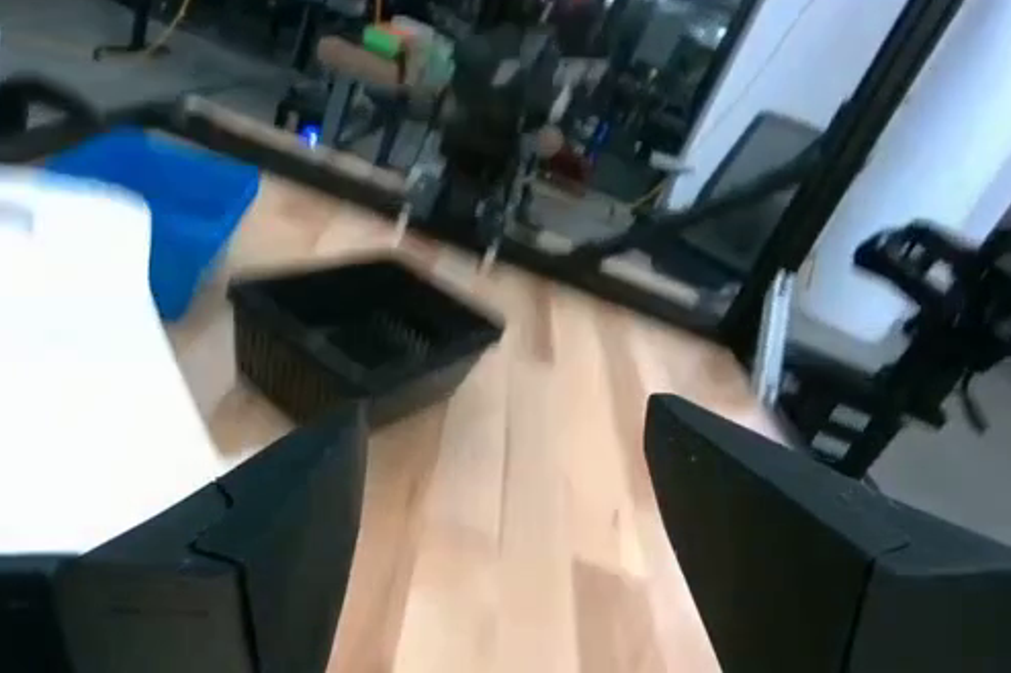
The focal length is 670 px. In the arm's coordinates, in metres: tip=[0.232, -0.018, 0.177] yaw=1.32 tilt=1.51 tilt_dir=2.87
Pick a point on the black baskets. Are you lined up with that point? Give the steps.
Black baskets: at (367, 336)
Going straight down, the gripper lands: below the picture
Error right in the picture ≈ -0.010 m
Error up in the picture ≈ 0.349 m
Picture right, in the arm's axes = (cos(yaw), sin(yaw)) = (cos(1.32), sin(1.32)) = (0.248, 0.969)
Picture up, in the arm's axes = (-sin(yaw), cos(yaw)) = (-0.969, 0.248)
Move = error right × picture right + error up × picture up = -0.010 × (0.248, 0.969) + 0.349 × (-0.969, 0.248) = (-0.341, 0.077) m
Goal = tip + move = (0.232, -0.018) + (-0.341, 0.077) = (-0.109, 0.059) m
Length of the move = √((-0.341)² + 0.077²) = 0.350 m
Lined up (within 0.02 m)? 0.350 ≥ 0.02, so no
